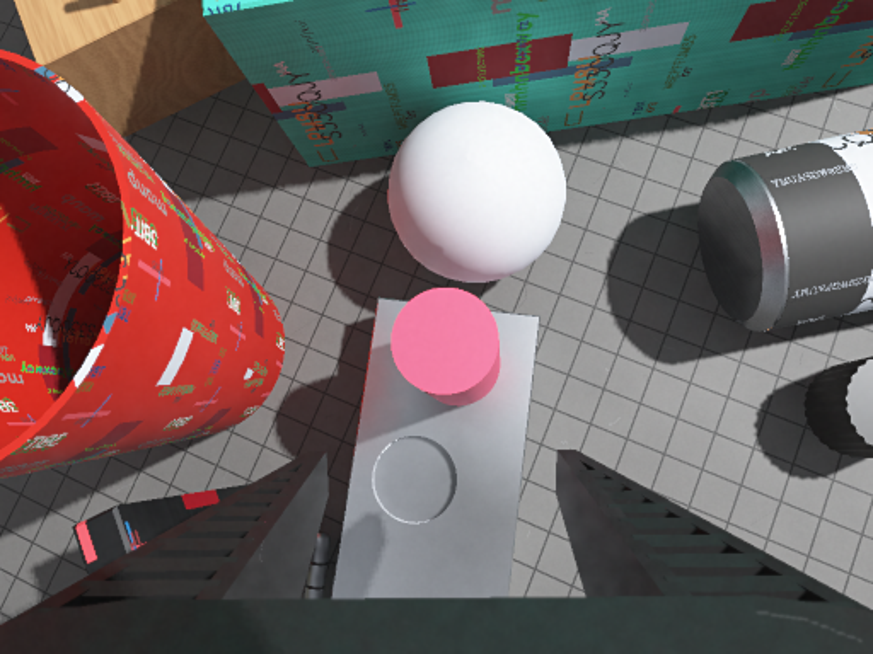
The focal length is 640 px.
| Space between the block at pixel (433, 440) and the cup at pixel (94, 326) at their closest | 3.4 cm |
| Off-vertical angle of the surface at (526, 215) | 41° |
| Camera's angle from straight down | 12° |
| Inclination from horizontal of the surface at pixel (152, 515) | 90° |
